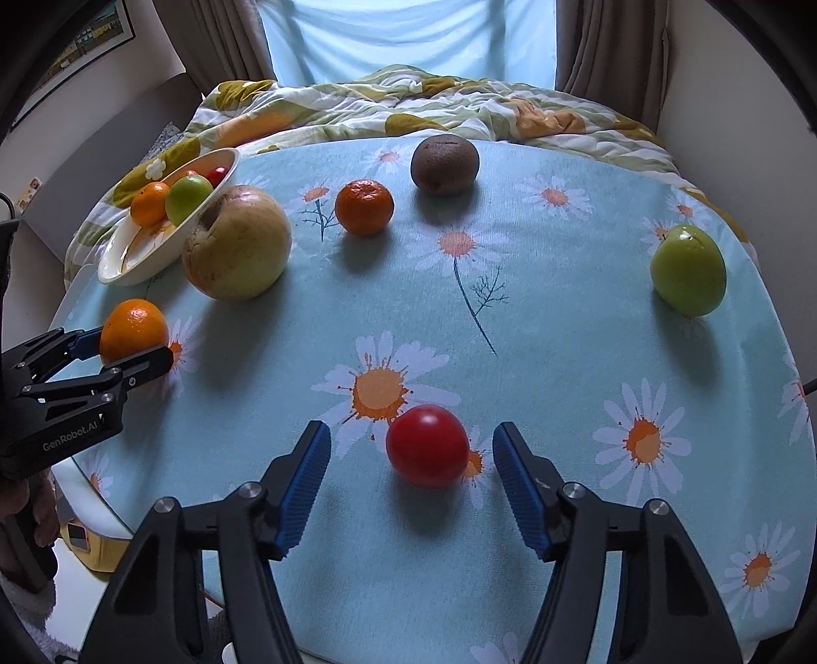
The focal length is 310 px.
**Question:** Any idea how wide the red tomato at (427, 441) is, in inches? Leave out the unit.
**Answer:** 1.2

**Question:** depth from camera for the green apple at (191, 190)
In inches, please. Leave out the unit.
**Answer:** 7.9

